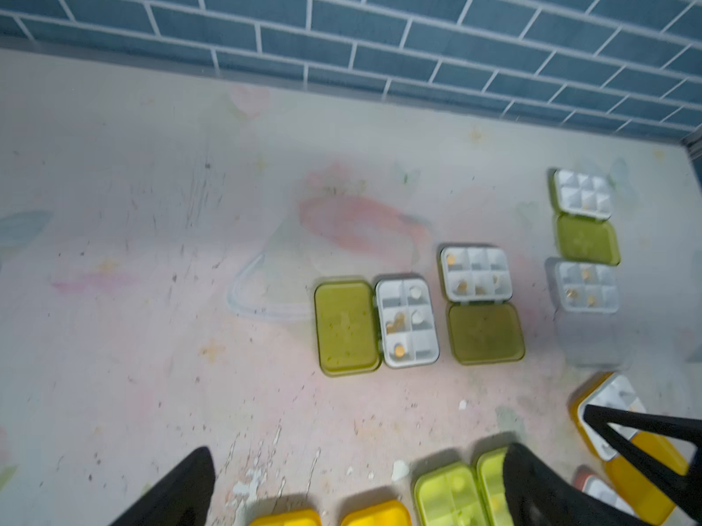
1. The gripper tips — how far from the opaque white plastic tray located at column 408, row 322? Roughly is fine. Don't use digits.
Ten inches.
